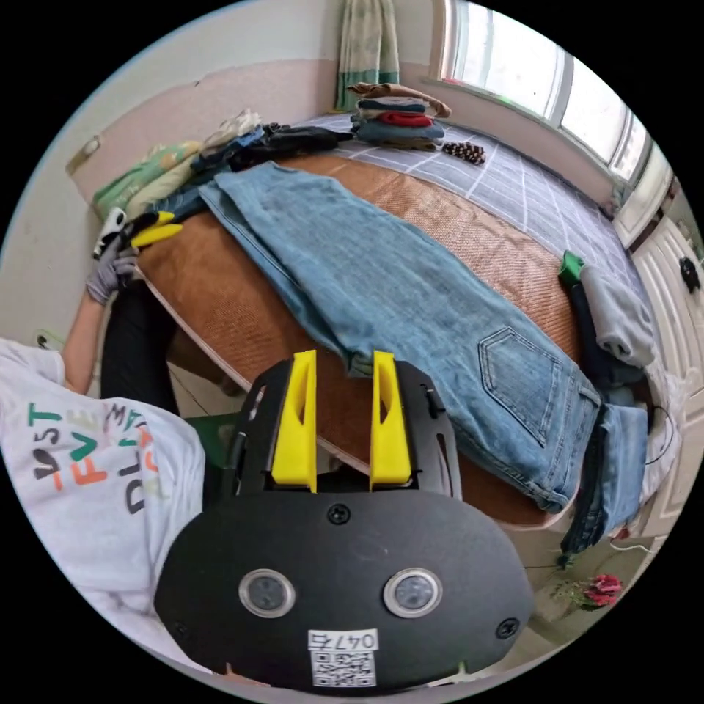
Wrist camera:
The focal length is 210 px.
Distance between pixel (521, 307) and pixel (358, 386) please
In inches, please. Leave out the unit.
20.0
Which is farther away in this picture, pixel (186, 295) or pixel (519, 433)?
pixel (186, 295)
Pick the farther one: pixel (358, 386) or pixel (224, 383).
pixel (224, 383)
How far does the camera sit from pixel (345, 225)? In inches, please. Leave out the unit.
19.8
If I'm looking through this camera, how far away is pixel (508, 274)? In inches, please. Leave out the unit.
19.8
